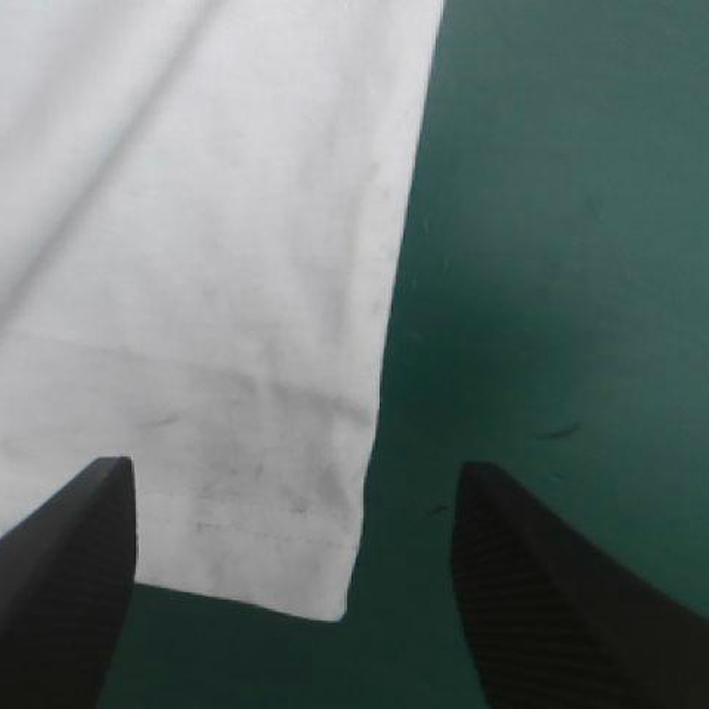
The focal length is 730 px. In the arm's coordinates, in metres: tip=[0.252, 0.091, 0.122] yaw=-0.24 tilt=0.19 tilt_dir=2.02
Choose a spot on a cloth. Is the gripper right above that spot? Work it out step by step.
Cloth: at (108, 220)
Where the gripper would land: (314, 427)
Gap right in the picture ≈ -0.045 m
Gap up in the picture ≈ 0.045 m
Picture right, in the arm's axes = (cos(yaw), sin(yaw)) = (cos(-0.24), sin(-0.24)) = (0.971, -0.238)
Picture up, in the arm's axes = (-sin(yaw), cos(yaw)) = (0.238, 0.971)
Move = gap right × picture right + gap up × picture up = -0.045 × (0.971, -0.238) + 0.045 × (0.238, 0.971) = (-0.033, 0.054) m
Goal = tip + move = (0.252, 0.091) + (-0.033, 0.054) = (0.219, 0.145) m
Distance to move = √((-0.033)² + 0.054²) = 0.063 m
Lined up (within 0.02 m)? 0.063 ≥ 0.02, so no
